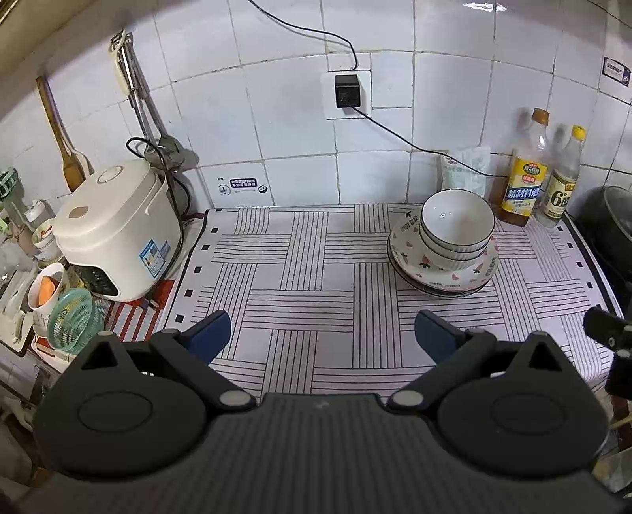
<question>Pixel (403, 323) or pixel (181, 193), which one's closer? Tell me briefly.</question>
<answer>Pixel (403, 323) is closer to the camera.</answer>
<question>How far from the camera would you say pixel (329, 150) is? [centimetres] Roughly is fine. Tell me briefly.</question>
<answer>Roughly 56 cm.</answer>
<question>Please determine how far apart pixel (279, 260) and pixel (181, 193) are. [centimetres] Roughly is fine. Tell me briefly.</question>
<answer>Roughly 31 cm in a straight line.</answer>
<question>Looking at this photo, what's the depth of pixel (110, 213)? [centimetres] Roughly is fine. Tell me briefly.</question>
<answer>Close to 39 cm.</answer>
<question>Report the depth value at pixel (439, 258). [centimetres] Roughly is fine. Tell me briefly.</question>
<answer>42 cm.</answer>
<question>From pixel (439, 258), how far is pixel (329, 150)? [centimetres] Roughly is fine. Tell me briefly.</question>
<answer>Just about 29 cm.</answer>
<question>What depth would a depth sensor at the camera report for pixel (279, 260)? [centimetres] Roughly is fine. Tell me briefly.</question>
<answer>It's 55 cm away.</answer>
